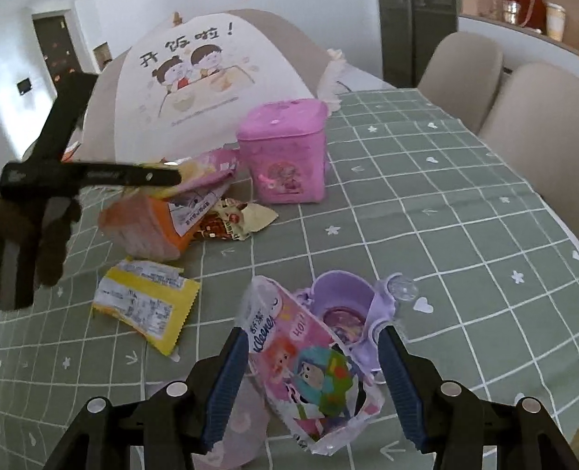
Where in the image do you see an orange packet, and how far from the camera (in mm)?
(144, 228), 250 mm

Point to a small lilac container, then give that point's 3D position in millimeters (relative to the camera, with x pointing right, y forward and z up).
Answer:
[350, 317], at (43, 195, -58)

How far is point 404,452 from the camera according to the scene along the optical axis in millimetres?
126

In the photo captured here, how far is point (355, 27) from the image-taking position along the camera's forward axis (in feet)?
5.283

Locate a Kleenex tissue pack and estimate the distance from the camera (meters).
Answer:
(312, 368), 0.144 meters

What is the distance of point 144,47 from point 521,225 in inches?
25.17

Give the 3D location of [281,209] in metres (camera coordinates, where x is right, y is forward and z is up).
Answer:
(-0.008, 0.299, 0.026)

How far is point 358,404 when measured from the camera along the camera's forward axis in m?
0.123

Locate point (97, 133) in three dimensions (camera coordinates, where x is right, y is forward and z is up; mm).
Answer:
(-497, 592, 272)

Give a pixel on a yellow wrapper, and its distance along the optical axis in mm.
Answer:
(147,307), 217 mm

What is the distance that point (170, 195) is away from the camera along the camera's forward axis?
0.251 meters

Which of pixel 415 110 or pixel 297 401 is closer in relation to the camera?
pixel 297 401

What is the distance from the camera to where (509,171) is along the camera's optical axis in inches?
11.42

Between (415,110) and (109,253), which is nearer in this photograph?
(109,253)

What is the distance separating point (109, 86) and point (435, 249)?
0.789 meters

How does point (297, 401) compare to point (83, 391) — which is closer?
point (297, 401)

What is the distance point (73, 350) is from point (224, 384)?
10.19 inches

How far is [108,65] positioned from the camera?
0.521 m

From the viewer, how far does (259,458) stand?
5.54 inches

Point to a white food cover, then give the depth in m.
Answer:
(200, 88), 0.425 m

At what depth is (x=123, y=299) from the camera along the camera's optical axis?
0.225 metres

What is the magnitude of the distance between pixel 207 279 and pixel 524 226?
32.0 centimetres

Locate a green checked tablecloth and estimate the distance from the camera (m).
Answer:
(452,210), 0.258 m
